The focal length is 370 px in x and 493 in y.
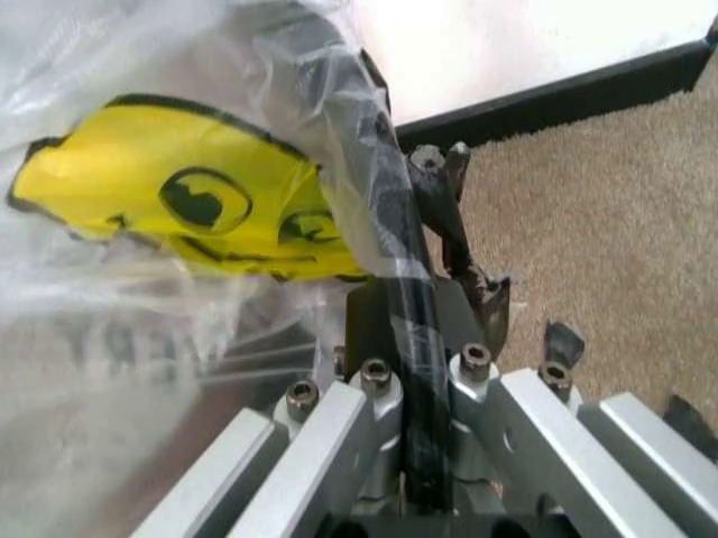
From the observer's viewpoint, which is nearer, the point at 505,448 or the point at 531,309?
the point at 505,448

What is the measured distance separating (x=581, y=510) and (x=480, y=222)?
0.391 metres

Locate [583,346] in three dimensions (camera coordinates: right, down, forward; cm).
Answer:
(22.5, 5.5, 35.4)

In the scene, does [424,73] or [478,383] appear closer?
[478,383]

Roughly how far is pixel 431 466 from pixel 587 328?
1.124ft

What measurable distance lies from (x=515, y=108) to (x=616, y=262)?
6.69 inches

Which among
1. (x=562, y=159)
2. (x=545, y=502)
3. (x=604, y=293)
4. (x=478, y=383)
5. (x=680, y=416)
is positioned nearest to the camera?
(x=545, y=502)

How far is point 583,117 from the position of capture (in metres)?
0.440

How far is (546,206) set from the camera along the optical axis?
0.415 meters

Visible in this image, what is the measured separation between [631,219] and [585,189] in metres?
0.051

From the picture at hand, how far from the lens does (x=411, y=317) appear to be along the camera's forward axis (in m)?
0.095

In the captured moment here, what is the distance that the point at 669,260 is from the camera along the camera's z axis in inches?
14.30

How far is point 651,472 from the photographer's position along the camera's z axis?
0.208 feet

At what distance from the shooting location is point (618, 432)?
7.0 cm

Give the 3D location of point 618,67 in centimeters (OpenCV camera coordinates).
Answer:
(29.8, -17.3, 40.6)

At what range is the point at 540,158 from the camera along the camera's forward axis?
1.435ft

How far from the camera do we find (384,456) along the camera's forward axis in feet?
0.289

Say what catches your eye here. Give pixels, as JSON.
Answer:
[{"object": "yellow logo", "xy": [169, 213]}]
